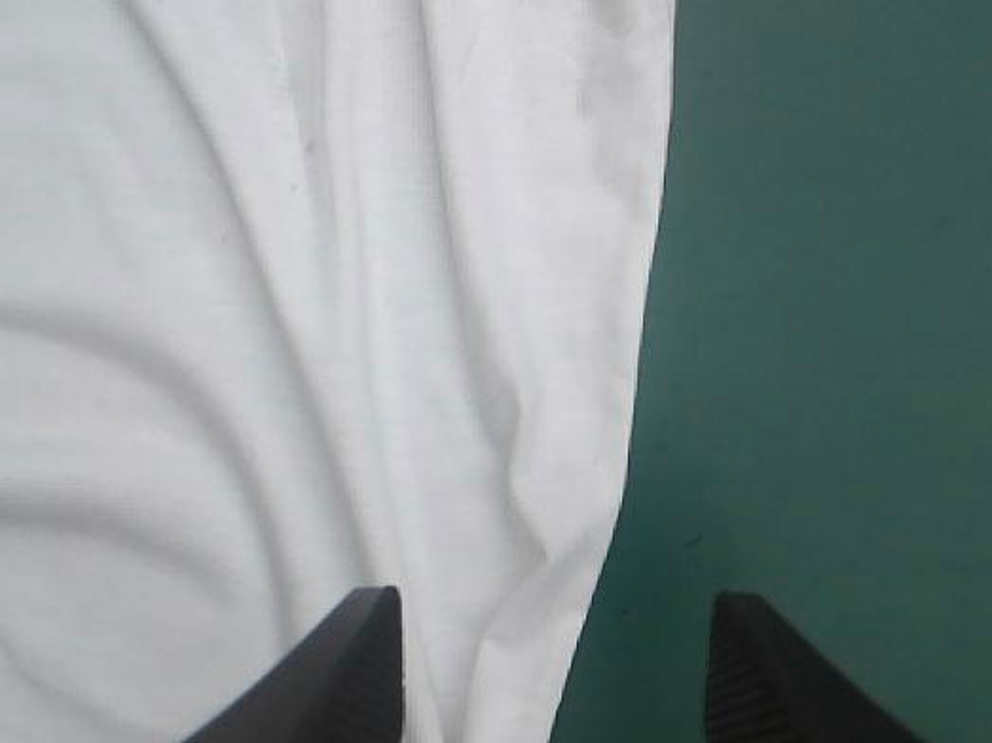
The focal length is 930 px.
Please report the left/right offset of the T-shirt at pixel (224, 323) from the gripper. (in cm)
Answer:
Left: 10.9 cm
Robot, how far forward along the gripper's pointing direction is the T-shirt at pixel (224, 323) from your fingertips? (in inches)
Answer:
7.9 in
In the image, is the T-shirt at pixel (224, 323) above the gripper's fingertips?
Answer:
Yes
